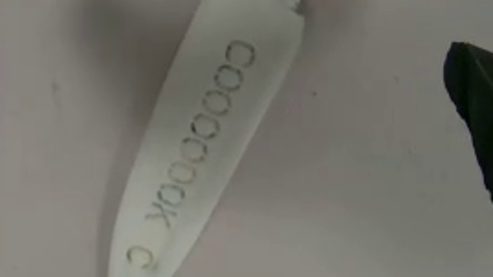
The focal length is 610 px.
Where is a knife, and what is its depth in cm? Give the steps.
Pixel: (241, 44)
Edge pixels: (200, 4), (297, 47)
Span in the image = √((297 - 200)² + (47 - 4)²) = 106 px
Physical span ≈ 2.8 cm
Depth = focal length · physical span / span in the image = 610 · 2.8 / 106 = 16.1 cm
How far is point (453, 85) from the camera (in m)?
0.12
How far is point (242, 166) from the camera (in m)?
0.17
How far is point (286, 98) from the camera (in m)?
0.17
